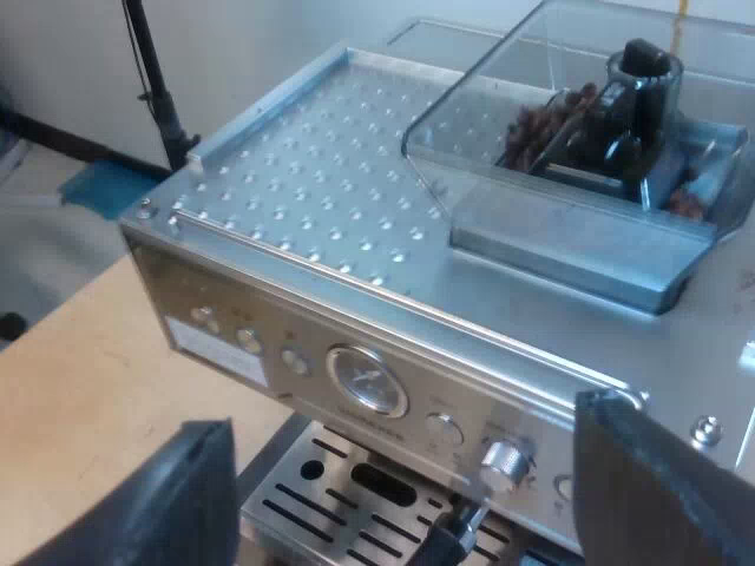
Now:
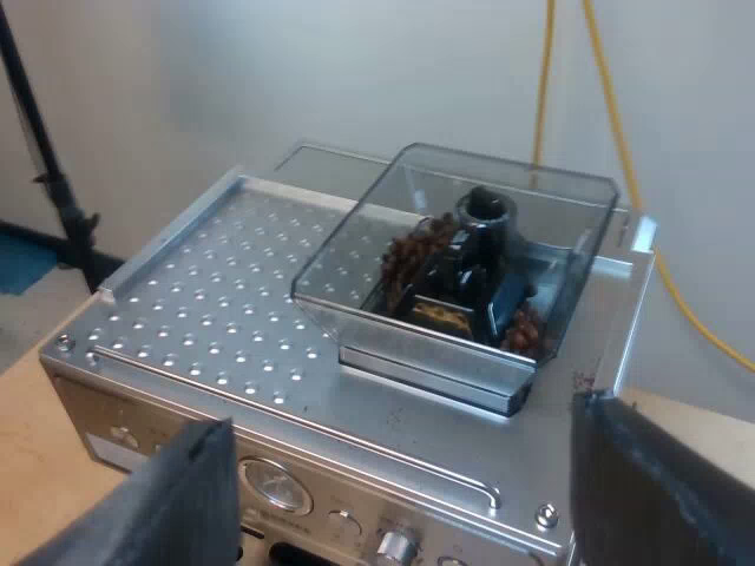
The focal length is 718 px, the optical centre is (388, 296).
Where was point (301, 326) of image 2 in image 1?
[406, 204]
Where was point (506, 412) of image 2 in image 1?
[655, 310]
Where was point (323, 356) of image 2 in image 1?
[431, 238]
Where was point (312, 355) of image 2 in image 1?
[417, 236]
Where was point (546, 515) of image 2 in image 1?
[706, 431]
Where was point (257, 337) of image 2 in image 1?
[355, 215]
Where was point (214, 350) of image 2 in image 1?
[306, 226]
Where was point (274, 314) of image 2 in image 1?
[376, 191]
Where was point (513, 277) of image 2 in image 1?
[671, 154]
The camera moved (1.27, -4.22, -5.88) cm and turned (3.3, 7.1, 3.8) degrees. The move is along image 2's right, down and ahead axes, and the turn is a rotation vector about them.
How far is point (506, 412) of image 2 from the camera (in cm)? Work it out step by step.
In image 1: (655, 310)
Lens distortion: small
With the camera's turn undone = (655, 310) rotated by (-3.3, -7.1, -3.8) degrees = (560, 336)
Shift in y = 336 - 412 = -76 px
Pixels from centre = 336 - 296 = 40 px
Depth = (focal length × move down - pixels from centre × move ahead) / shift = (718 × (-4.22) - 40 × (-5.88)) / (-76) = (-3029.96 - (-235.2)) / (-76) = -2794.76 / (-76) = 36.8 cm
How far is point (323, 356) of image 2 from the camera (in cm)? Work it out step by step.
In image 1: (431, 238)
Lens distortion: small
With the camera's turn undone = (431, 238) rotated by (-3.3, -7.1, -3.8) degrees = (339, 280)
Shift in y = 280 - 356 = -76 px
Pixels from centre = 280 - 296 = -16 px
Depth = (focal length × move down - pixels from centre × move ahead) / shift = (718 × (-4.22) - (-16) × (-5.88)) / (-76) = (-3029.96 - 94.08) / (-76) = -3124.04 / (-76) = 41.1 cm
